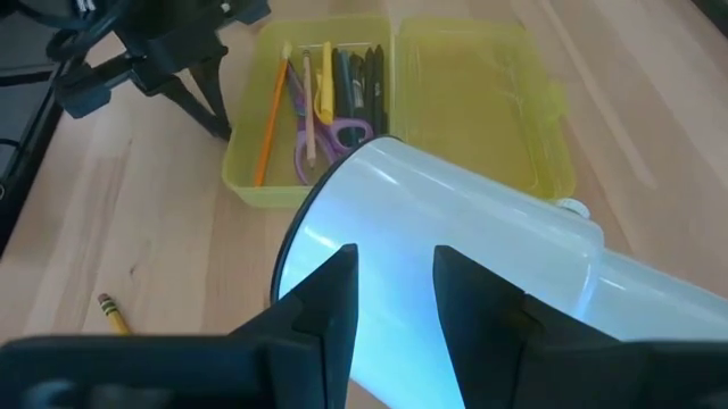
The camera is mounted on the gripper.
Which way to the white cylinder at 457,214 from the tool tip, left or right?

Right

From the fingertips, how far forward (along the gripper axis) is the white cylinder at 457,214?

0.024 m

